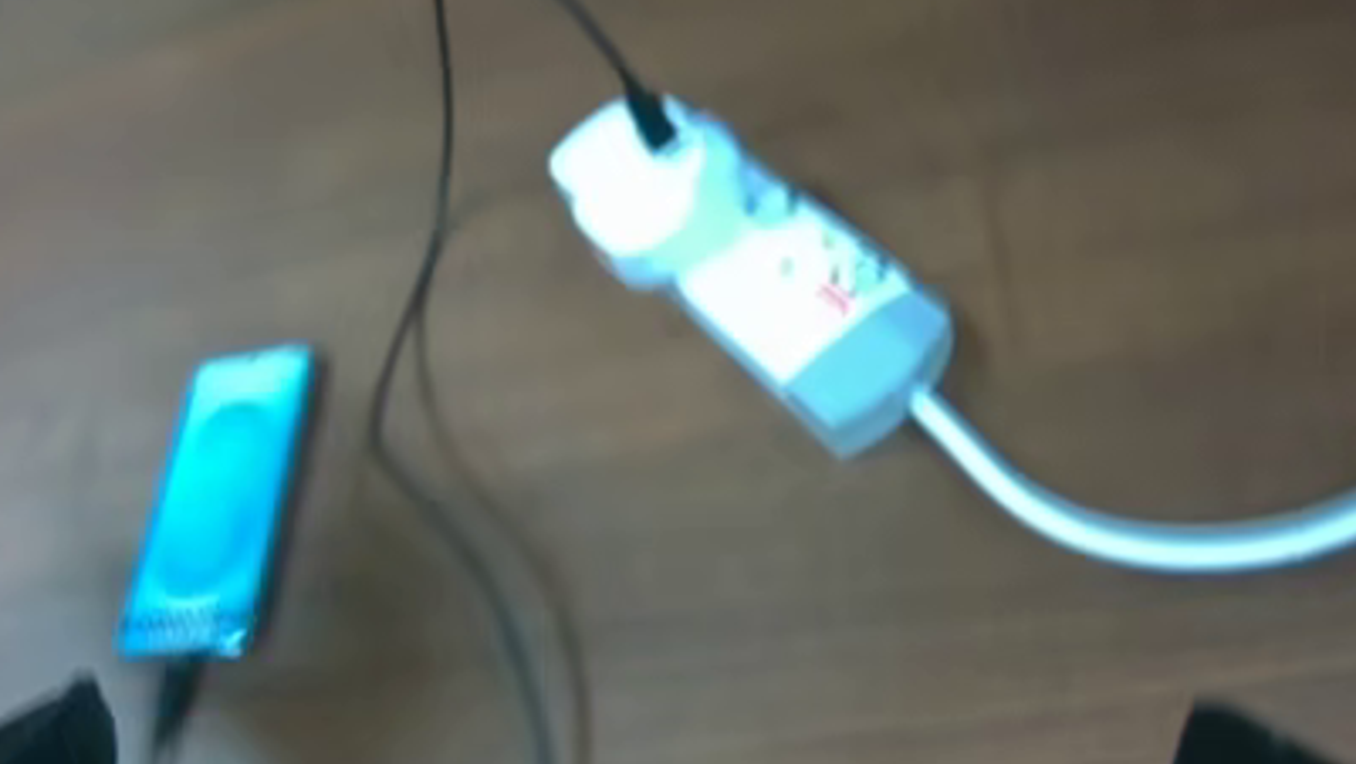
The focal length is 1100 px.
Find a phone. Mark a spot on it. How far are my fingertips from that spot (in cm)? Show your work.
Where the fingertips would meet: at (639, 751), depth ≈ 9.5 cm
Phone: at (197, 593), depth ≈ 46.1 cm
Ahead = object depth − fingertip depth = 46.1 − 9.5 = 36.6 cm
Right of the fingertips ≈ -18.7 cm
Down from the fingertips ≈ 6.8 cm
Distance = √(ahead² + right² + down²) = √(36.6² + (-18.7)² + 6.8²) = 41.7 cm
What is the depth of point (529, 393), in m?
0.475
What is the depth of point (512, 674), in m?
0.405
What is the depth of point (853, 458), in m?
0.410
